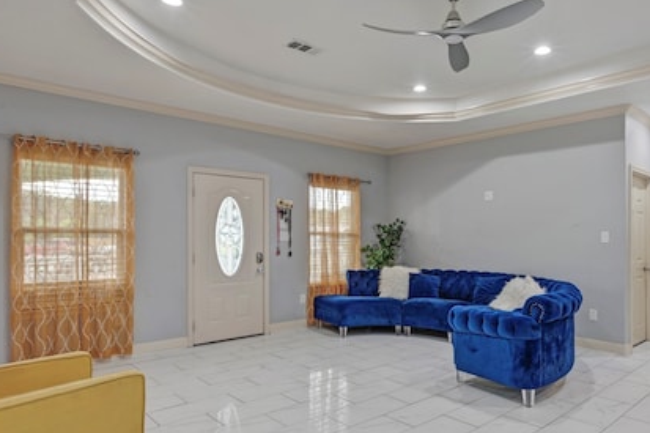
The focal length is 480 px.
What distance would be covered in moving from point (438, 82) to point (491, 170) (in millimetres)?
1677

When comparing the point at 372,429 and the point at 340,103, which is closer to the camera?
the point at 372,429

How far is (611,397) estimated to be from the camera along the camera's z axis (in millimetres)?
3565

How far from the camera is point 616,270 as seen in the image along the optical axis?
489cm

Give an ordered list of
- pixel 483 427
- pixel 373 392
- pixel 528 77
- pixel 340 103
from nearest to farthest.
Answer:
pixel 483 427 → pixel 373 392 → pixel 528 77 → pixel 340 103

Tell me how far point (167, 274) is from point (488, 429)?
3.85 metres

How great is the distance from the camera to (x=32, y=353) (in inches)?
186

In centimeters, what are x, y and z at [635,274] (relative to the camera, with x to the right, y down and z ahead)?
(359, 67, 514)

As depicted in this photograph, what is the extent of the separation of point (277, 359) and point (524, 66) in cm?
388

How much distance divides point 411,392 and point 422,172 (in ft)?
13.3

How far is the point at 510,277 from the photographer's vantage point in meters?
5.68

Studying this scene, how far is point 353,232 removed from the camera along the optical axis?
7205 mm

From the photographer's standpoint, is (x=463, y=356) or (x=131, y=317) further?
(x=131, y=317)

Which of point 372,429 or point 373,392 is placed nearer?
point 372,429

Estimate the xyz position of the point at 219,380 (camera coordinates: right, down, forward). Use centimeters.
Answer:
(-92, 147, 439)

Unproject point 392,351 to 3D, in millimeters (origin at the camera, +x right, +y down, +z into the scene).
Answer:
(775, 1521, 5279)

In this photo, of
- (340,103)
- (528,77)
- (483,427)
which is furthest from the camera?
(340,103)

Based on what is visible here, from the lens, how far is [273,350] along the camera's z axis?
546cm

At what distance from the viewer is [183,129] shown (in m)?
5.79

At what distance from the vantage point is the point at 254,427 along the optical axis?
10.8 ft

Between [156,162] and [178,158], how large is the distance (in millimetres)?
255

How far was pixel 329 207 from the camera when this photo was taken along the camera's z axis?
696 centimetres

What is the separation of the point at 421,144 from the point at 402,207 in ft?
3.41
